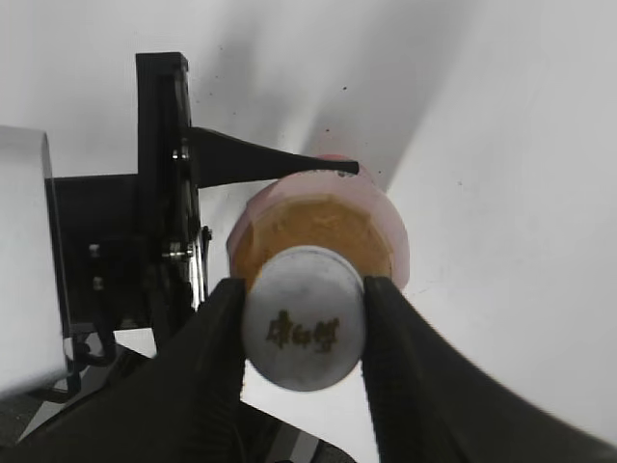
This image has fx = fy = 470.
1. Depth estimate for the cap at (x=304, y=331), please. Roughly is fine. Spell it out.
ten centimetres
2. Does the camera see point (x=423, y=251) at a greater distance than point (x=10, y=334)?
yes
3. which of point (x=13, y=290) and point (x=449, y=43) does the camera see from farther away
point (x=449, y=43)
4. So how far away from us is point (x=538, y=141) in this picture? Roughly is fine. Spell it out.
thirty centimetres
